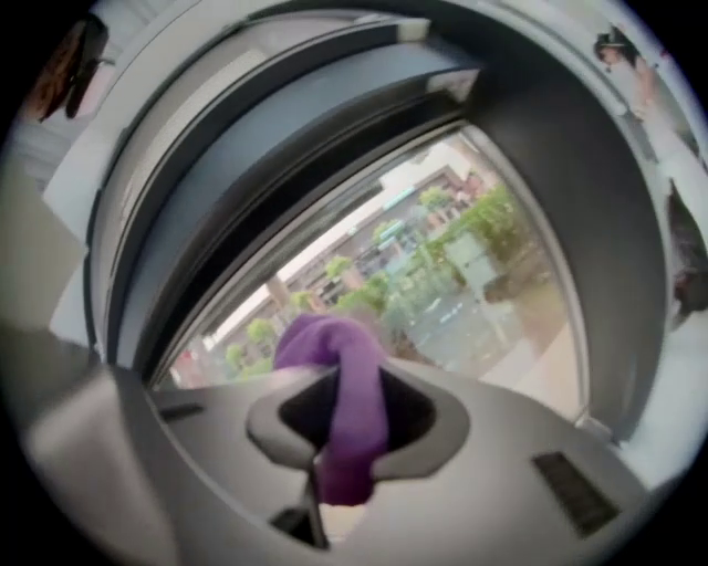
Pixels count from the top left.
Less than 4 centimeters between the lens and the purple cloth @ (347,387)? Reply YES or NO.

NO

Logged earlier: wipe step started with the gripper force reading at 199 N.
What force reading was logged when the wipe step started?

199 N

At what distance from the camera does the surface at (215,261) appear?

12.2 centimeters

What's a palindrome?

It's a word or phrase that reads the same forwards and backwards, like "level".

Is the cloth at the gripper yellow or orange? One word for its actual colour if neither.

Purple

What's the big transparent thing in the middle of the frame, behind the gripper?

A window

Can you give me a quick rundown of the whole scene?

A wide fisheye view shows a grey gripper in front of a large window with a dark surround. Outside there are green plants and a building, all tilted in the frame. A soft item sits at the gripper's jaws, and there are partial glimpses of other things around the curved edges.

